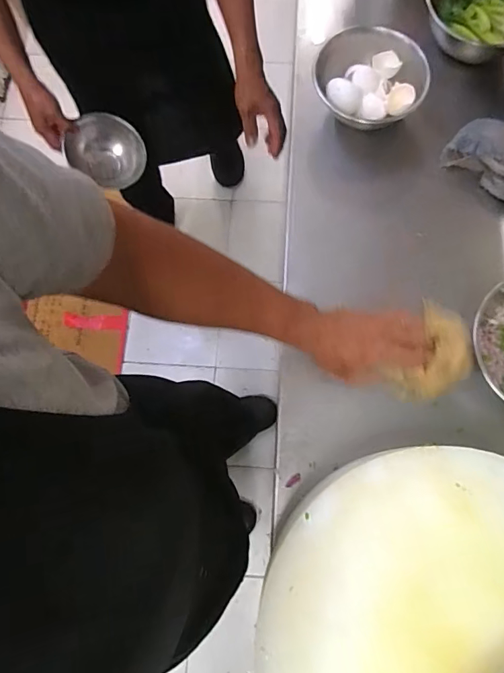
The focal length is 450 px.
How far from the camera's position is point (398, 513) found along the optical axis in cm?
41.9

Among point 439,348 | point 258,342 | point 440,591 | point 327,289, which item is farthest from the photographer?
point 258,342

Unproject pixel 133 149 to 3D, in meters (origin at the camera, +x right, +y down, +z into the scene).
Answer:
(-0.250, -0.400, 0.978)

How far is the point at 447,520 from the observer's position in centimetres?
41.1

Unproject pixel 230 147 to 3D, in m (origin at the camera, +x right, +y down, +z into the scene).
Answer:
(-0.058, -0.550, 1.318)

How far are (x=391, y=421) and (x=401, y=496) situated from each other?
0.176 meters

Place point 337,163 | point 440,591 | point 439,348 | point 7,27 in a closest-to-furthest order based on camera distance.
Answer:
point 440,591
point 439,348
point 337,163
point 7,27

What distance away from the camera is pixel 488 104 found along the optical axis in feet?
2.323

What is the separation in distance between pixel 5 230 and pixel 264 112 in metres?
0.669

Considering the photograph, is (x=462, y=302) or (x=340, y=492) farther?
(x=462, y=302)

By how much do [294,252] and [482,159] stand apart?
0.288 metres

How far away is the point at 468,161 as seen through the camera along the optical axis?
613 mm

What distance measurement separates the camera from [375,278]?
1.934 ft

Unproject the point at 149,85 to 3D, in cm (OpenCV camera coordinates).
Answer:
(-23.7, -58.9, 107.3)

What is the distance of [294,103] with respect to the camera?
0.686 meters

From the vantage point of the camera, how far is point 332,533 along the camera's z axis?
1.380 feet

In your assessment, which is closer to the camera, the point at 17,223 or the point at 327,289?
the point at 17,223

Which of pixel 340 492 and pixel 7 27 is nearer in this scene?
pixel 340 492

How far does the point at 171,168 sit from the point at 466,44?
928 millimetres

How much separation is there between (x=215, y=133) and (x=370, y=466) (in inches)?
42.52

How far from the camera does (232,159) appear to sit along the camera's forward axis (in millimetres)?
1391

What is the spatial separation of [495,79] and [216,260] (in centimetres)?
58.3

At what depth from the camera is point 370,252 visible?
59.6 cm
